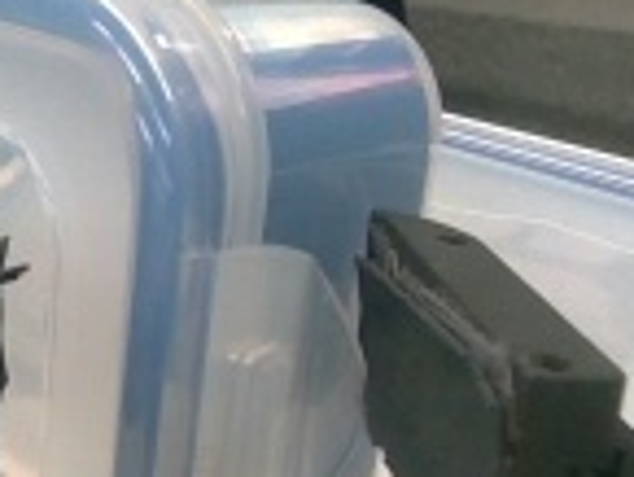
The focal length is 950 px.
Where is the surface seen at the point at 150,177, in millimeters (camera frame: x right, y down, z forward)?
(-14, -5, 82)

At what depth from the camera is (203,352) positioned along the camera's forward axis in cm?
8.7

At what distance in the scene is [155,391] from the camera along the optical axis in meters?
0.086

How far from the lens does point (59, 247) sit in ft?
0.306

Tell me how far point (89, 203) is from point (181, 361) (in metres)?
0.017

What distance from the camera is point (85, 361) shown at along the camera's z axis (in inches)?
3.60

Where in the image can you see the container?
(54,107)

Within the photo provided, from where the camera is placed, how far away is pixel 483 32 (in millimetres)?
1771

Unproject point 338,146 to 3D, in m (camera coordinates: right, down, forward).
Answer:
(0.002, -0.009, 0.097)

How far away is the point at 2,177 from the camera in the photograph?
103 millimetres

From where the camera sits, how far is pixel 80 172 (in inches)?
3.49

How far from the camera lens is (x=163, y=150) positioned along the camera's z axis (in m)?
0.081
